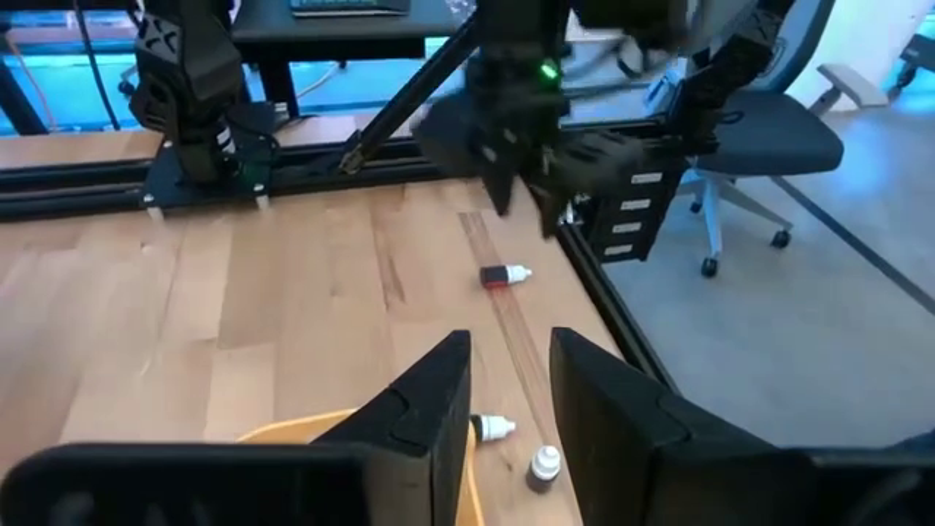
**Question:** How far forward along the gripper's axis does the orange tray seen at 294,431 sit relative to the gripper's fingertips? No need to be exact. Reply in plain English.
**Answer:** Close to 119 mm.

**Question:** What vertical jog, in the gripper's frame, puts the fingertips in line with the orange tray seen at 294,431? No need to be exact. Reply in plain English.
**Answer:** Nudge it 120 mm down.

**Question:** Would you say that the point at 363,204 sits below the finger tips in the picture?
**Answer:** No.

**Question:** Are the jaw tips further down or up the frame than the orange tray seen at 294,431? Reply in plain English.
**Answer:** In the frame, the jaw tips appear further up.

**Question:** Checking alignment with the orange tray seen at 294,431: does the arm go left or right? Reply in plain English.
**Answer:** Left, as far as I can tell.

